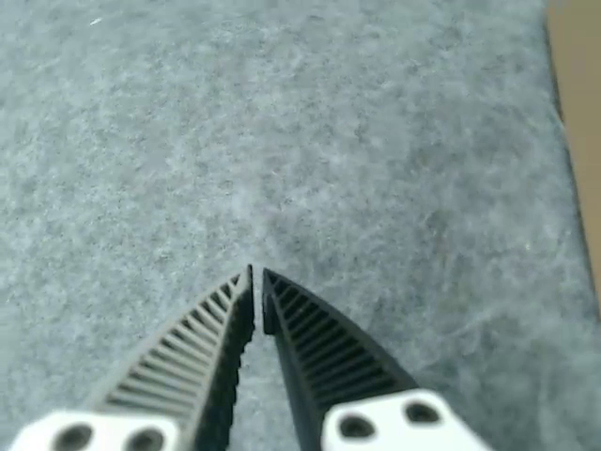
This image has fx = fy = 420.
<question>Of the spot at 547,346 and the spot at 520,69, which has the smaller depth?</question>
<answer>The spot at 547,346.</answer>
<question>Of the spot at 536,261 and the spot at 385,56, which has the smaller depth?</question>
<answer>The spot at 536,261.</answer>
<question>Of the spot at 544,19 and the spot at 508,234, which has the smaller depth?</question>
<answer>The spot at 508,234.</answer>
